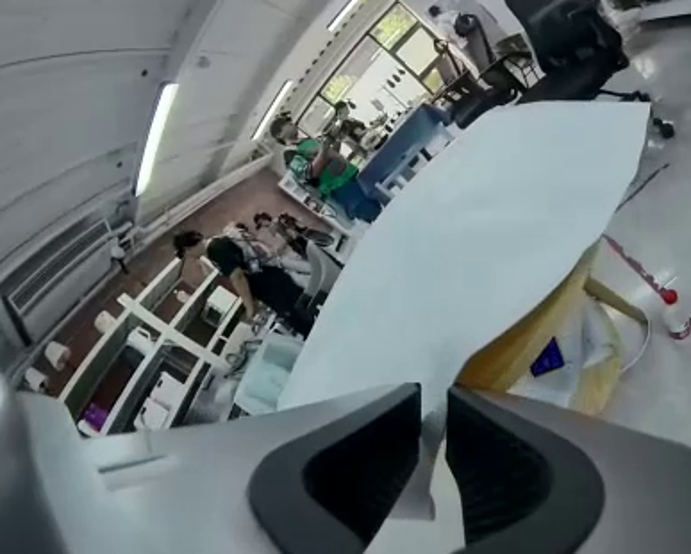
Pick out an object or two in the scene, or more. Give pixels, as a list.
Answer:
- wooden table [534, 338]

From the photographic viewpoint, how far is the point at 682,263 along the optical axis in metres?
0.39

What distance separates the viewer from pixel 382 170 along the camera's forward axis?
207.3 centimetres

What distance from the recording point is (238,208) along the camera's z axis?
512.4 centimetres

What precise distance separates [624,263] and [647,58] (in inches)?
71.38

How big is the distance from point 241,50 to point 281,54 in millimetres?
804

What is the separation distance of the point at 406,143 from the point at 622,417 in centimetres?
206.5

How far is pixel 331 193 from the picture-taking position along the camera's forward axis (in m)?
2.30

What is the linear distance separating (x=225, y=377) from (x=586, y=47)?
12.063 ft

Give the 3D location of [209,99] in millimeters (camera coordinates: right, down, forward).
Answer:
(-1884, -2193, 3109)

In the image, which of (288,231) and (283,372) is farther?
(288,231)

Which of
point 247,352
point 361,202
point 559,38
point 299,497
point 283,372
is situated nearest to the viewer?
point 299,497

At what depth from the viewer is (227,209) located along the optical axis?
4.95 metres

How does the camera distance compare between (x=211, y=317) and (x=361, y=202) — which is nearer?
(x=361, y=202)

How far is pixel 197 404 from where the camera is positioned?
2491 millimetres

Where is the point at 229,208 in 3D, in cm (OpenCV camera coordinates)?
(-217.3, -121.7, 498.5)

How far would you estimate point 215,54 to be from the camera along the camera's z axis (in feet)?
8.10

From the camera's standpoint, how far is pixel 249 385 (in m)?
1.60
